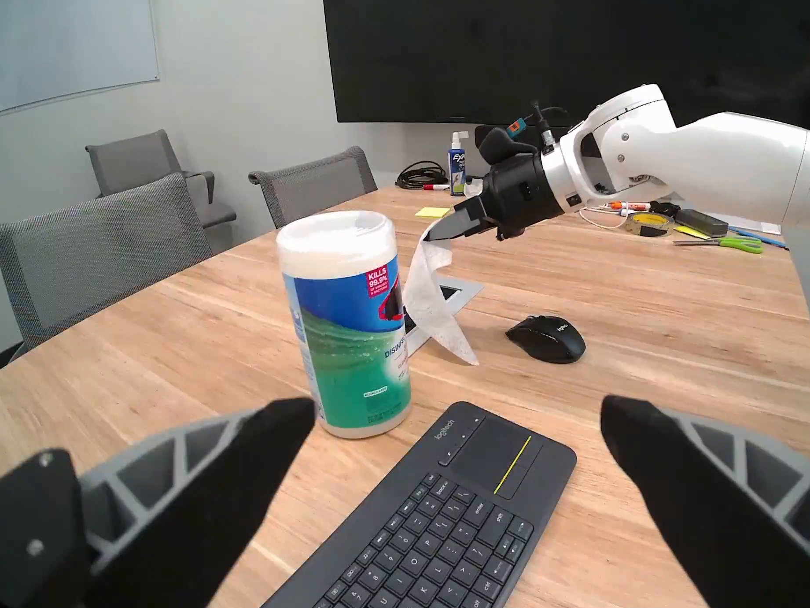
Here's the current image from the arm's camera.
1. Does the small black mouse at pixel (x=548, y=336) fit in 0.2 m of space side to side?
yep
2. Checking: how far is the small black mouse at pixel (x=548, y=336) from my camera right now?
Around 0.535 m.
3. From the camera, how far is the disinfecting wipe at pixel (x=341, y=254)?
The depth is 0.346 m.
